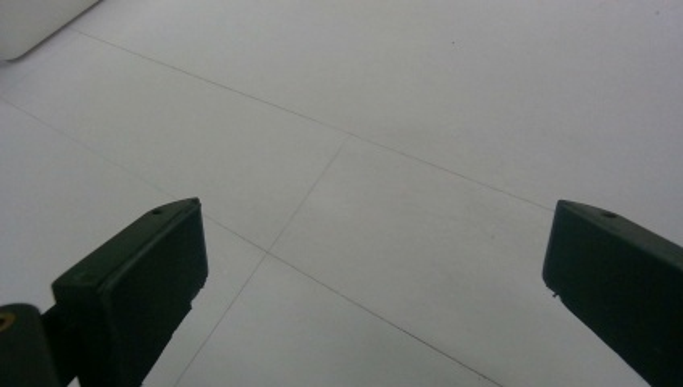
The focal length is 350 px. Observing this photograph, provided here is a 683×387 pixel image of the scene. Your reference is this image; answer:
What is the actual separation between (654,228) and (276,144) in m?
0.216

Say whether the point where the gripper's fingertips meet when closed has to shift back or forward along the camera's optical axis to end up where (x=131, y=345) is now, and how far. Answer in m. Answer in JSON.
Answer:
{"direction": "back", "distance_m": 0.047}

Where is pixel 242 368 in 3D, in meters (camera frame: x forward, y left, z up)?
(0.170, 0.048, -0.086)

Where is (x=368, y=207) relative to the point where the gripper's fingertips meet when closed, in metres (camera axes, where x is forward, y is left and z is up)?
(0.092, -0.007, -0.002)

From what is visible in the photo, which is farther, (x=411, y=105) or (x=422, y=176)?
(x=411, y=105)

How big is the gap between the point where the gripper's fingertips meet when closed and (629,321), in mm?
68

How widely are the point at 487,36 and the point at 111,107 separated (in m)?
0.297

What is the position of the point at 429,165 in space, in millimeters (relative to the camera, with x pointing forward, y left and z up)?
(212, -53, 17)

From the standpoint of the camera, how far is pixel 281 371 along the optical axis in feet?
0.547

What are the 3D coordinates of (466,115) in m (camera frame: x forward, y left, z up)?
(0.226, -0.081, 0.050)

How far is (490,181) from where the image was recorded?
0.659 feet

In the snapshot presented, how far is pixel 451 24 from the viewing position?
0.271 metres

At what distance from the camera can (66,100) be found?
290 mm

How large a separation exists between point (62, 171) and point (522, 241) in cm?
30.7

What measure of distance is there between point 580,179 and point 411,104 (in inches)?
4.32

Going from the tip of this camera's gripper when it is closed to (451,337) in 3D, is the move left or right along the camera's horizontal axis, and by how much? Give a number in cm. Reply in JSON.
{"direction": "right", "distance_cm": 4.3}

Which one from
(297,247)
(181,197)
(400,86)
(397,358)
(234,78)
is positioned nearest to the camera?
(397,358)

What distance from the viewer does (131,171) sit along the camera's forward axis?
0.242m

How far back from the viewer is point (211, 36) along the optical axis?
30.7 cm

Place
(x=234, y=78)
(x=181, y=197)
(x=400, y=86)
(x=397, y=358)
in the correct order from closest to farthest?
(x=397, y=358) < (x=181, y=197) < (x=400, y=86) < (x=234, y=78)

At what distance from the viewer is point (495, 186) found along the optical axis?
199 millimetres

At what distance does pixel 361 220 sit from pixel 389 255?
2.6 centimetres

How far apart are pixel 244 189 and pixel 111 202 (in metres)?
0.092

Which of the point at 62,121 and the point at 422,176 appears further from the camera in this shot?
the point at 62,121

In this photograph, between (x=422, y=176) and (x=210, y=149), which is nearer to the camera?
(x=422, y=176)

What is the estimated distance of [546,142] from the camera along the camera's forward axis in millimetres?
208

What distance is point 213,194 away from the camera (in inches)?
8.79
